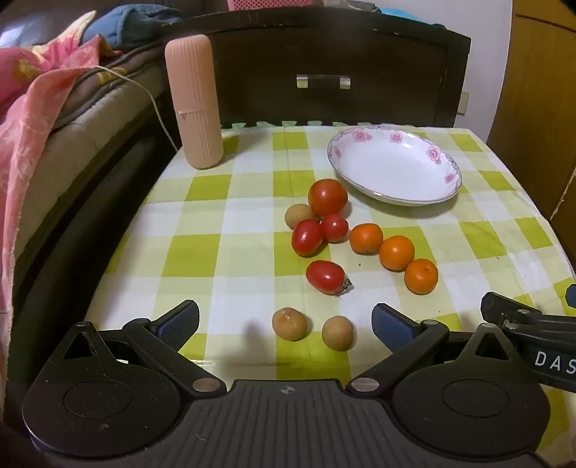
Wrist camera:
> How far does the white floral plate seen at (360, 151) lie from the point of view of this shot?
A: 36.8 cm
B: 65.7 cm
C: 11.5 cm
D: 20.6 cm
A
> between the tall ribbed pink container seen at (194, 104) and the spot at (82, 159) which is further from camera
A: the tall ribbed pink container seen at (194, 104)
B: the spot at (82, 159)
A
> How far off is the spot at (369, 194) from whoever took this picture?
A: 10.9 cm
B: 17.6 cm
C: 28.5 cm
D: 46.2 cm
C
> So how far away from us is the spot at (213, 349) in this picture?
A: 19.8 cm
B: 38.9 cm
C: 76.8 cm
D: 151.3 cm
A
> Please tell me the depth of the spot at (99, 248) as seen from the camera.
A: 25.4 cm
B: 45.1 cm
C: 14.3 cm
D: 80.0 cm
A
